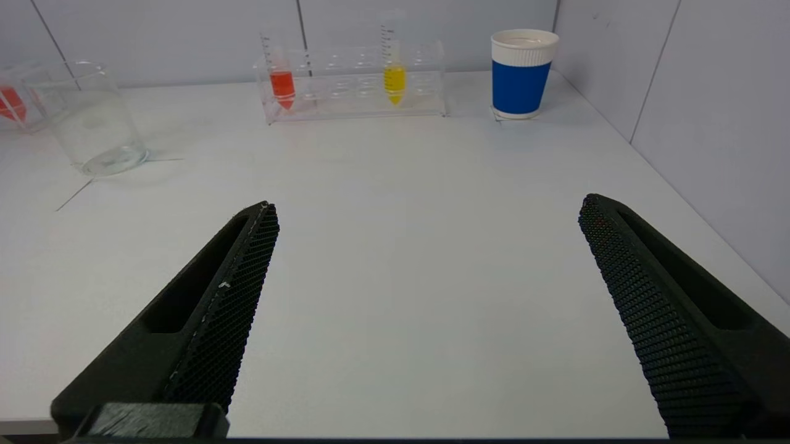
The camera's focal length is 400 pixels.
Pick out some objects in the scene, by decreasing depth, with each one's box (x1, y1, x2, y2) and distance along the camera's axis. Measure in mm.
- clear test tube rack: [254, 41, 447, 125]; 631 mm
- red liquid test tube: [270, 70, 295, 110]; 509 mm
- yellow liquid test tube: [384, 63, 407, 106]; 503 mm
- blue paper cup: [491, 29, 559, 119]; 447 mm
- clear glass beaker: [23, 60, 148, 176]; 403 mm

